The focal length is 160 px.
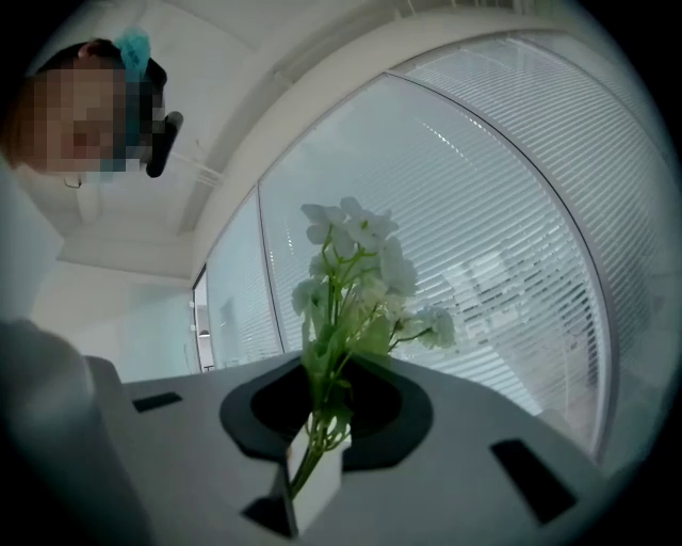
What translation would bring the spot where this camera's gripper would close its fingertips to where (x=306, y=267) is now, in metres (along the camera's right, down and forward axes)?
(-0.128, -0.066, 0.547)

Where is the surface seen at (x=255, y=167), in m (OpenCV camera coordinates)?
(-0.660, -0.807, 1.060)

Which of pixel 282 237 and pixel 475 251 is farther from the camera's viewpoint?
pixel 282 237

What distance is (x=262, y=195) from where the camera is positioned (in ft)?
3.161

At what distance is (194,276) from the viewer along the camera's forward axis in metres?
1.654

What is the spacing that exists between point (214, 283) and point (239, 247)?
577 millimetres

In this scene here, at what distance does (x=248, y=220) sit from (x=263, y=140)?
789 mm

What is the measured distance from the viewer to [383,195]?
1.658 ft

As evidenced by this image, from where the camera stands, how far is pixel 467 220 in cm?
35.5

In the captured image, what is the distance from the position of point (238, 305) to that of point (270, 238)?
1.678 feet

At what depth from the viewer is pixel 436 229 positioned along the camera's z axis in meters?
0.401

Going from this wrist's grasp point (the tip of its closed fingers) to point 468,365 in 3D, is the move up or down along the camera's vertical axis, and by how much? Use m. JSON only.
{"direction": "down", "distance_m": 0.188}

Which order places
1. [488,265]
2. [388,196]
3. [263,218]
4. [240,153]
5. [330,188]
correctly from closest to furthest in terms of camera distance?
[488,265] → [388,196] → [330,188] → [263,218] → [240,153]

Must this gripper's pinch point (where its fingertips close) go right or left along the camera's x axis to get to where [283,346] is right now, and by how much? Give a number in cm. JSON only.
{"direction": "left", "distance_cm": 24.4}

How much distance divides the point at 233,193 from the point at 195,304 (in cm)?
176.7

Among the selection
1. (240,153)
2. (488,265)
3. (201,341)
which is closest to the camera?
(488,265)

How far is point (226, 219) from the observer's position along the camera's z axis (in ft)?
3.945

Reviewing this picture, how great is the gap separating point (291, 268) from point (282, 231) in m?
0.209

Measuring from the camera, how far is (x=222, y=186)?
147.7 centimetres

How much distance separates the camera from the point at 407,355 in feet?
1.298

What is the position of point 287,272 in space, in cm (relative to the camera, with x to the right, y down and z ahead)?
(-23.7, 1.0, 71.6)

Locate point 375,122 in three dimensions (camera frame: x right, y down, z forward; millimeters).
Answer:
(162, -658, 556)

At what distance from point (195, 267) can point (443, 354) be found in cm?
247.8

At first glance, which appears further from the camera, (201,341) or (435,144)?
(201,341)

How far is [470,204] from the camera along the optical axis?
35.1 cm

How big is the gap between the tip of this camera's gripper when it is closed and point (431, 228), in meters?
0.437

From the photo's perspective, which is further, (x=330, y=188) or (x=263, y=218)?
(x=263, y=218)
